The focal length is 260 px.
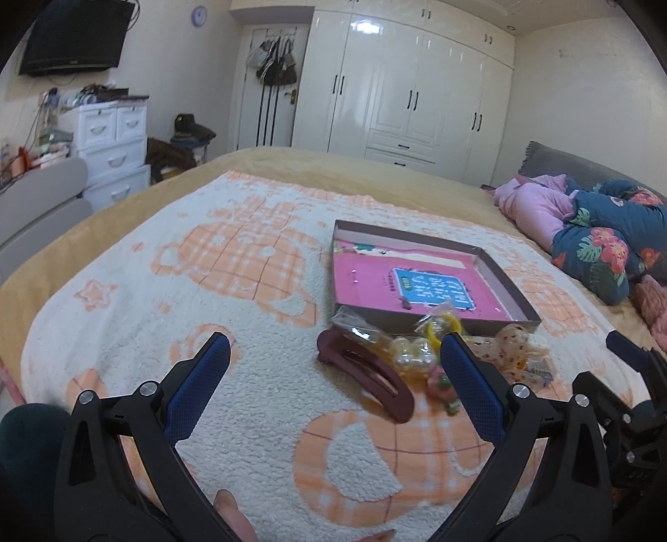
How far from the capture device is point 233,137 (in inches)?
116.10

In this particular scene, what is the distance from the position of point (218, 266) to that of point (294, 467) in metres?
0.267

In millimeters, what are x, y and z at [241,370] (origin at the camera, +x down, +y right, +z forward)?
(89, -78, 196)

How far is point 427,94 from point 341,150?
1.156m

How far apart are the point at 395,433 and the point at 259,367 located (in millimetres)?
127

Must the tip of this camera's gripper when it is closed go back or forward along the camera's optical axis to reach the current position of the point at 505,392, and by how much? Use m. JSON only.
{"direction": "back", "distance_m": 0.069}

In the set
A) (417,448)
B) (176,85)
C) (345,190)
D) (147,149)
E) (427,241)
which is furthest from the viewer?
(176,85)

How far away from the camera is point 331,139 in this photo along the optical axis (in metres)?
2.496

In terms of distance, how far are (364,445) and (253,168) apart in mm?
917

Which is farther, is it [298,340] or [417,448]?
[298,340]

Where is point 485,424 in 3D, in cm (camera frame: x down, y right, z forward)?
(5.1, 4.9, 6.0)

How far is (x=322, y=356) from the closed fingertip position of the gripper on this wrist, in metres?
0.092

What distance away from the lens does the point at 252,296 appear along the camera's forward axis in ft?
0.936

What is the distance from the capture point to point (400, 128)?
2.391m

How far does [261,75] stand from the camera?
2443mm

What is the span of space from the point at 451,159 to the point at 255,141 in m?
2.429

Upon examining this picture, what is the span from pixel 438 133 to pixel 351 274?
2.722m

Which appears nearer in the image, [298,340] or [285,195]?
[298,340]

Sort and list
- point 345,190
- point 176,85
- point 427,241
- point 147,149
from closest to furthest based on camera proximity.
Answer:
1. point 427,241
2. point 345,190
3. point 147,149
4. point 176,85

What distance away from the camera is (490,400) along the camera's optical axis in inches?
2.43

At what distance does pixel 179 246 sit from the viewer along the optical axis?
34.2 cm

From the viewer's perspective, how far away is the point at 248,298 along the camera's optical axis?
282 mm

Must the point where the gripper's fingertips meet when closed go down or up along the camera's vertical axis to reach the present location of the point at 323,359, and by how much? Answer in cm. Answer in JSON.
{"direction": "down", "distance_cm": 4.7}

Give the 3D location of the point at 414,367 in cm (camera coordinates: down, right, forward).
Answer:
(9.0, 7.2, 20.6)

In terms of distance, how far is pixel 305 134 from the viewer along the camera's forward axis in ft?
8.086

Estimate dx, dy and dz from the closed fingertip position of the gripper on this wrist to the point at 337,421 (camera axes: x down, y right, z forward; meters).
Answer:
(0.085, 0.003, 0.041)

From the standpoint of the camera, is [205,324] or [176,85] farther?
[176,85]
